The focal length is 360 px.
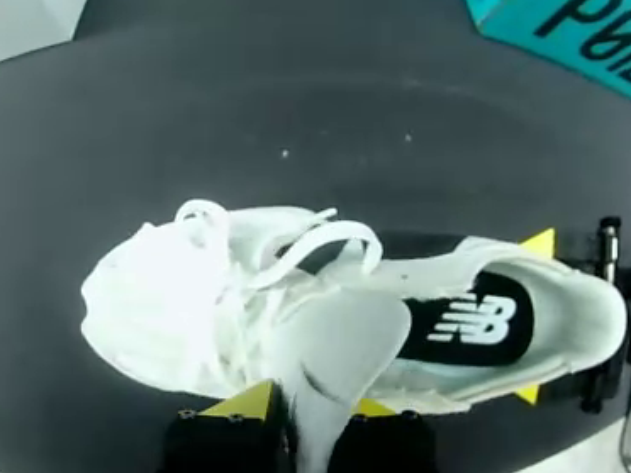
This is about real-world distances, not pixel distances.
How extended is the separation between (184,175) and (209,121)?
0.136ft

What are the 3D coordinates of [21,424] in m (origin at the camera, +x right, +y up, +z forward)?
(-0.233, -0.149, 0.182)

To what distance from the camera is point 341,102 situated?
241 mm

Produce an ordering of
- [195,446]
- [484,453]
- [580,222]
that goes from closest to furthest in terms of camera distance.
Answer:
[195,446] < [484,453] < [580,222]

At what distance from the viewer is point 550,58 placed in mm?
278

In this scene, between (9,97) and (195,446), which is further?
(9,97)

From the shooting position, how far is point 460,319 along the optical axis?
200 mm

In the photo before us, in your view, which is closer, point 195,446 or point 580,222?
point 195,446

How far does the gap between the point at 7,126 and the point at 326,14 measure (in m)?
0.279

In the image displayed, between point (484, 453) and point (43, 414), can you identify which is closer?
point (43, 414)

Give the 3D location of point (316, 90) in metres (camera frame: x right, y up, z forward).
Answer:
(0.001, 0.103, 0.240)

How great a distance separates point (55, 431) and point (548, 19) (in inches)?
20.79

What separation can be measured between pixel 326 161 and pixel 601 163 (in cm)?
29.4

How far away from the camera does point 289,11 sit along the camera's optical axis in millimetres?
245

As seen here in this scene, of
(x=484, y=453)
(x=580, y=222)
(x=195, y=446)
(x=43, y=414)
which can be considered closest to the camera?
(x=195, y=446)

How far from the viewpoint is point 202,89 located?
22.9 cm

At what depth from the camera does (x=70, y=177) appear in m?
0.209

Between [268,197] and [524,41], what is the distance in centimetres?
28.5

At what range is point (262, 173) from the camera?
229 mm

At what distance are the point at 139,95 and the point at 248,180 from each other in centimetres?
10.6

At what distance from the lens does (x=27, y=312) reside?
0.195 metres

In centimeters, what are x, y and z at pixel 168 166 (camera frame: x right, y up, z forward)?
(-9.7, 4.7, 22.0)

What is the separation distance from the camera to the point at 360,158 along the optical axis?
0.784ft
